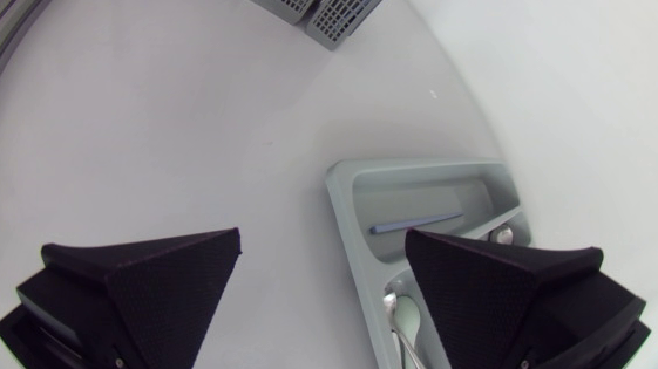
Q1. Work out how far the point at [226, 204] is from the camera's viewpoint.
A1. 170mm

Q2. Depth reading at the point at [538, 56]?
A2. 468mm

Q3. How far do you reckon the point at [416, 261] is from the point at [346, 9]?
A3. 300mm

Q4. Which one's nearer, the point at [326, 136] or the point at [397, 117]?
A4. the point at [326, 136]

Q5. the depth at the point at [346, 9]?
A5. 272mm

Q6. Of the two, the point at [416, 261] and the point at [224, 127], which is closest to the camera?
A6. the point at [416, 261]

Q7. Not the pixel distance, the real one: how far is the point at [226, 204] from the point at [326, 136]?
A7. 118mm

